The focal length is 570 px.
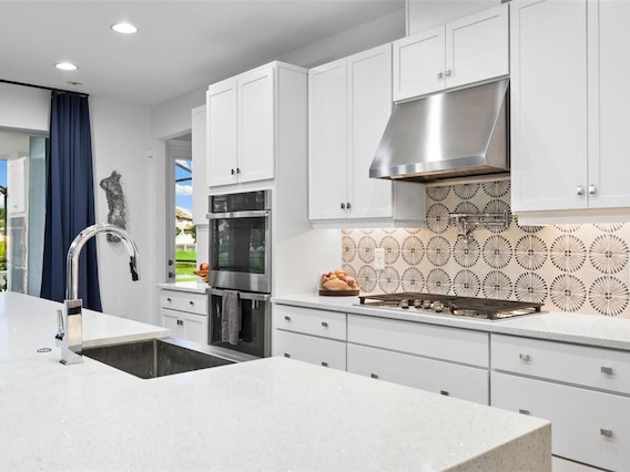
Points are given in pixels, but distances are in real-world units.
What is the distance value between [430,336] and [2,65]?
162 inches

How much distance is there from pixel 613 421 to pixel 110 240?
482cm

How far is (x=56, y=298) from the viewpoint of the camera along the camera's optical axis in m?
5.30

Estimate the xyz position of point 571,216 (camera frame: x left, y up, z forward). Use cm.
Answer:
(-118, 9, 263)

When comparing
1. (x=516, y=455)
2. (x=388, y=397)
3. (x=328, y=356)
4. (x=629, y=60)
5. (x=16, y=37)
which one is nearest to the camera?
(x=516, y=455)

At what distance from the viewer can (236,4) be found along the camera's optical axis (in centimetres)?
354

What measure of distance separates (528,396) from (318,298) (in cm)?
152

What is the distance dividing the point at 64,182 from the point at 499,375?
4.45 metres

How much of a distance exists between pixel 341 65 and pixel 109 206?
3.17 m

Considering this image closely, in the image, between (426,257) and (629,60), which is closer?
(629,60)

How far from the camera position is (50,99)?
5.45 m

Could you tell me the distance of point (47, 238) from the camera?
17.4ft

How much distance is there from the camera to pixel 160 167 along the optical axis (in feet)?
19.8

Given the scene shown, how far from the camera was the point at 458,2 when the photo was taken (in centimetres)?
302

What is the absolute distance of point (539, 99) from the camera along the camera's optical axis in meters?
2.66

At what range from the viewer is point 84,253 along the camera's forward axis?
5474mm

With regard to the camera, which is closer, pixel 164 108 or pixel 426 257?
pixel 426 257

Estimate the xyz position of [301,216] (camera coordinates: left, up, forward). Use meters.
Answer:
(0.09, 0.13, 3.88)

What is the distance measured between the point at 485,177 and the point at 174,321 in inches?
111

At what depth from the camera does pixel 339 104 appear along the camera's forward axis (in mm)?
3628

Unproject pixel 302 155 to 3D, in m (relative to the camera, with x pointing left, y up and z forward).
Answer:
(0.09, 0.55, 3.88)

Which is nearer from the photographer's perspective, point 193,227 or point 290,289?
point 290,289

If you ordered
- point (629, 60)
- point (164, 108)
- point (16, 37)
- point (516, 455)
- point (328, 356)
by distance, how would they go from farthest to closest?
1. point (164, 108)
2. point (16, 37)
3. point (328, 356)
4. point (629, 60)
5. point (516, 455)
